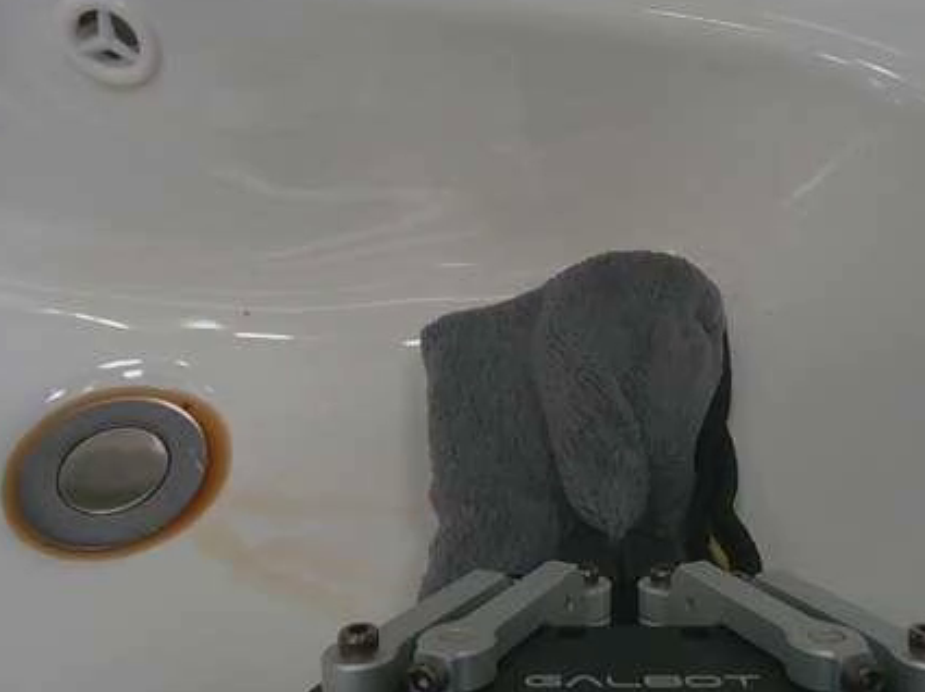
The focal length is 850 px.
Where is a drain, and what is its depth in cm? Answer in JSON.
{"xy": [125, 464], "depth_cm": 27.1}
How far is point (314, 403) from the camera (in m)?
0.285
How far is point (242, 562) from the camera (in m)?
0.254
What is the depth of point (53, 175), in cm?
27.1
